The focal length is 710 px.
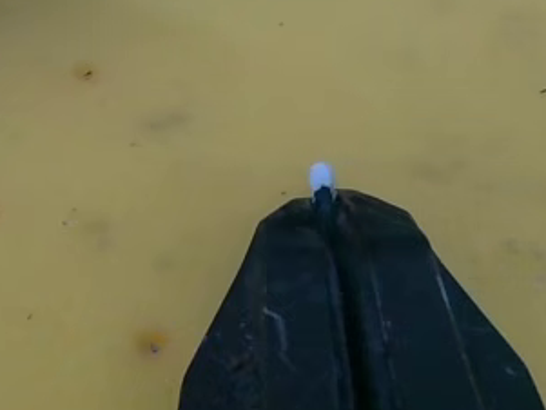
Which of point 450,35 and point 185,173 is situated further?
point 450,35

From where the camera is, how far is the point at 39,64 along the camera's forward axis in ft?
0.413

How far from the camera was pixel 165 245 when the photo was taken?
4.14 inches

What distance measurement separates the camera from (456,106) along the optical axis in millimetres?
129

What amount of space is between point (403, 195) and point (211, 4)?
0.189 feet

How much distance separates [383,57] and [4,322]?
82 millimetres

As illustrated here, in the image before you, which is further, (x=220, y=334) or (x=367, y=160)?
(x=367, y=160)

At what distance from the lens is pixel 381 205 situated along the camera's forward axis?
0.315 feet

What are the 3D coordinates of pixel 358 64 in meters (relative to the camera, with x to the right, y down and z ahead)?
(0.016, -0.027, 0.133)

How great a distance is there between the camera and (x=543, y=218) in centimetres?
11.5

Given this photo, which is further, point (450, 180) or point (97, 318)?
point (450, 180)

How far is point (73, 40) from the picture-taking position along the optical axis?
5.15 inches

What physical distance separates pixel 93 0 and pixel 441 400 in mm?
108

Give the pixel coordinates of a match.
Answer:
(320,176)

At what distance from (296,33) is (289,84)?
0.015 meters

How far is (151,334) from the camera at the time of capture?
3.80 inches

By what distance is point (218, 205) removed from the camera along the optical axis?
0.110 metres

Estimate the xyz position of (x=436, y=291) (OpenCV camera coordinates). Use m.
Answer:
(0.017, 0.009, 0.076)
